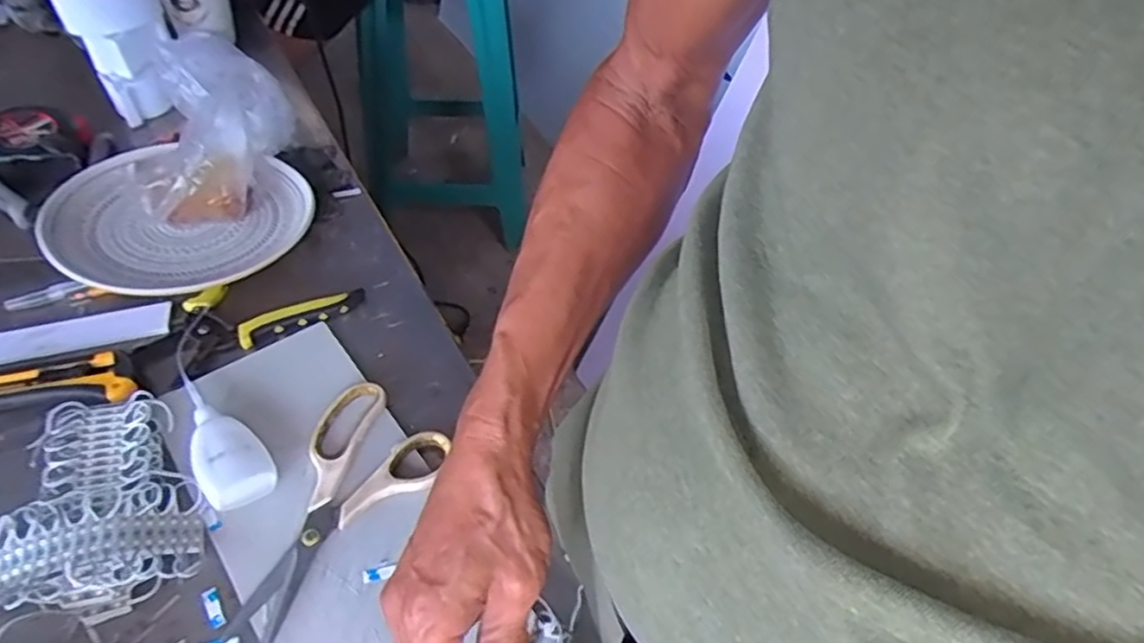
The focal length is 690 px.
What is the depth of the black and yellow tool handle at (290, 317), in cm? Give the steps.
Endpoints: (237, 339), (364, 290)
Real size: about 11.2 cm
Apparent size = sqrt((364 - 237)^2 + (339 - 290)^2) = 136 px
Distance from the camera = focal length * real size / apparent size = 690 * 11.2 / 136 = 56.8 cm
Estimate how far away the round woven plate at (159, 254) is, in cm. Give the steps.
Endpoints: (42, 252), (310, 186)
Real size: about 24.2 cm
Apparent size = sqrt((310 - 42)^2 + (252 - 186)^2) = 276 px
Distance from the camera = focal length * real size / apparent size = 690 * 24.2 / 276 = 60.5 cm
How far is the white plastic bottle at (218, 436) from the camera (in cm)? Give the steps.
Endpoints: (186, 327), (264, 497)
Real size: about 13.7 cm
Apparent size = sqrt((264 - 186)^2 + (497 - 327)^2) = 187 px
Distance from the camera = focal length * real size / apparent size = 690 * 13.7 / 187 = 50.6 cm
